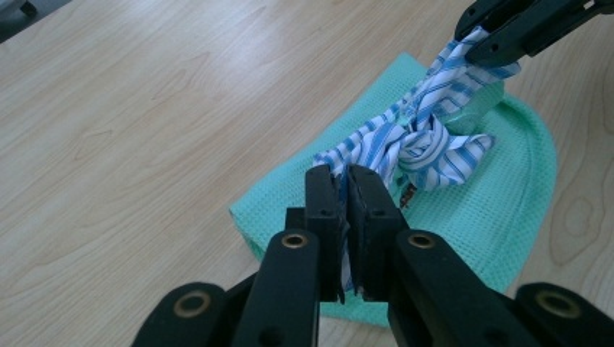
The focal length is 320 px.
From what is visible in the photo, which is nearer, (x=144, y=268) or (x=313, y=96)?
(x=144, y=268)

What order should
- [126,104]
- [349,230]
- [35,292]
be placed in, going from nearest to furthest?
[349,230] < [35,292] < [126,104]

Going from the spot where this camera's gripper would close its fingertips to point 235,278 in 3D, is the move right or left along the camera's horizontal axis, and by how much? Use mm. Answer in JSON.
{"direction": "left", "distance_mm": 49}

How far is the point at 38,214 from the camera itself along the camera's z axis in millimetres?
203

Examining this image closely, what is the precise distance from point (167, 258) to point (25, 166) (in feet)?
0.46

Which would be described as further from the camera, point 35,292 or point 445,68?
point 35,292

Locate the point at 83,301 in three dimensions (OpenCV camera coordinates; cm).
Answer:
(-12.4, 7.1, 17.3)

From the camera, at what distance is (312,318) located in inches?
2.00

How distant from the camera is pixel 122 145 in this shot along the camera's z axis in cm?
22.4

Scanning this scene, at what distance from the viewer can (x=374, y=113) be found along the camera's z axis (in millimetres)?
207

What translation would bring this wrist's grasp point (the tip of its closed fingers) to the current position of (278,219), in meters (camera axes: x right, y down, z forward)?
(-0.025, 0.017, 0.057)

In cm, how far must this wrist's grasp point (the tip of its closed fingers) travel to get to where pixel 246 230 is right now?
7.3

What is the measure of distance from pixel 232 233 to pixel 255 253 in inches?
0.80

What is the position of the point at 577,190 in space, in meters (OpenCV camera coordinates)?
(0.153, 0.009, 0.176)

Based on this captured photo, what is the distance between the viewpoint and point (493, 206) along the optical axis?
0.562 feet

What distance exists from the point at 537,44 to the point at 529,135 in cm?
7.8

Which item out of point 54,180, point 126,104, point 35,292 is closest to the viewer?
point 35,292

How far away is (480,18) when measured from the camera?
13.7cm

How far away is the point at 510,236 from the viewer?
164 millimetres

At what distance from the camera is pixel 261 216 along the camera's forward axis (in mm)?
173

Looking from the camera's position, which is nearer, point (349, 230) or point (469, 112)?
point (349, 230)

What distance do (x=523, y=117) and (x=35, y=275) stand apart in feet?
1.01

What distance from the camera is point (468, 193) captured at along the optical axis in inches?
6.93

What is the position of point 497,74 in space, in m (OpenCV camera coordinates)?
(0.087, -0.045, 0.142)

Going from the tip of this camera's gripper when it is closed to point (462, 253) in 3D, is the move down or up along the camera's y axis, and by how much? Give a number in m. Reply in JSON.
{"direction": "down", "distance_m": 0.034}

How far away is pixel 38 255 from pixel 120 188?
5.9 cm

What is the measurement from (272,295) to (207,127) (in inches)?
7.43
